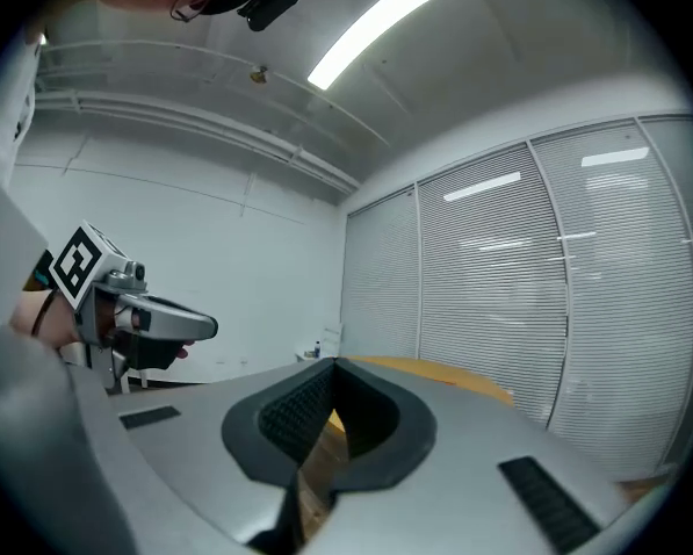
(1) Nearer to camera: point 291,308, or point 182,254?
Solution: point 182,254
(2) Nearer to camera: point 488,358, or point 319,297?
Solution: point 488,358
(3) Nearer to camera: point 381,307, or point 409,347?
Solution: point 409,347
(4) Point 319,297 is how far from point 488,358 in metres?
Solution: around 1.96 m
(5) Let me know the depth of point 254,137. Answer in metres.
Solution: around 1.48 m
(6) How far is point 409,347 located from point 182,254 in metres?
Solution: around 2.44 m
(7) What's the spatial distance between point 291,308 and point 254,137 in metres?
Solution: around 2.06 m
